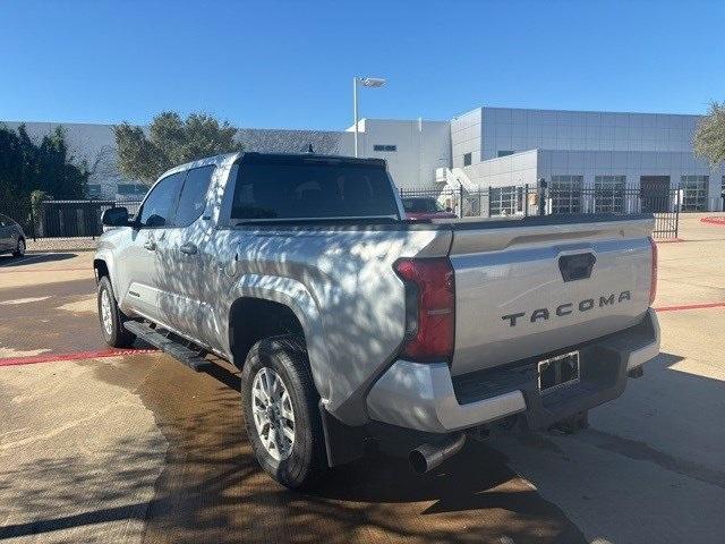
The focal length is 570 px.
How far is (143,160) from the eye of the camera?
1489 inches

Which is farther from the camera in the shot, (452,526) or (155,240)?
(155,240)

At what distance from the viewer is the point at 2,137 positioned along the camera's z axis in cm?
3838

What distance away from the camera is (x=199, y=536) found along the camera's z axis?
2945mm

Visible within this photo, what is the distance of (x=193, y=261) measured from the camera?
4.26 meters

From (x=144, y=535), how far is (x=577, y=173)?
4659 cm

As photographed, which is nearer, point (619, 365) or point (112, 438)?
point (619, 365)

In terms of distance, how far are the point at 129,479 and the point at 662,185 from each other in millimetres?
51366

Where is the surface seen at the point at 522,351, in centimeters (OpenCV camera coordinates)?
(81, 41, 291)

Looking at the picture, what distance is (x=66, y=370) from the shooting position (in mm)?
5969

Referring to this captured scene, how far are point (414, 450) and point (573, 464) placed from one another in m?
1.59

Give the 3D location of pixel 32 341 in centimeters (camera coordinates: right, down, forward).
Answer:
(-422, 89, 734)

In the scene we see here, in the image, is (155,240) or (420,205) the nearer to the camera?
(155,240)

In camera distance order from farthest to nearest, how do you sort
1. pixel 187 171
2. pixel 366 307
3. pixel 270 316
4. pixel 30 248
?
pixel 30 248
pixel 187 171
pixel 270 316
pixel 366 307

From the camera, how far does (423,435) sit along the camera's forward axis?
2680 mm

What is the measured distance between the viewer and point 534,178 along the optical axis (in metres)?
43.6

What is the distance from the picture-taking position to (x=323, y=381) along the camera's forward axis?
9.62 ft

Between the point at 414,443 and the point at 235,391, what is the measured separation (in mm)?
2899

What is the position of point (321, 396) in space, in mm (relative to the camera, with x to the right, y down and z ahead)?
(-215, 646, 2994)

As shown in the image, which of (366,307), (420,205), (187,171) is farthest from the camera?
(420,205)

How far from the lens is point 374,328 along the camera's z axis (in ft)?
8.60

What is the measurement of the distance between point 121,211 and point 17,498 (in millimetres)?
2981

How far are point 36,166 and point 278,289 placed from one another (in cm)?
4247
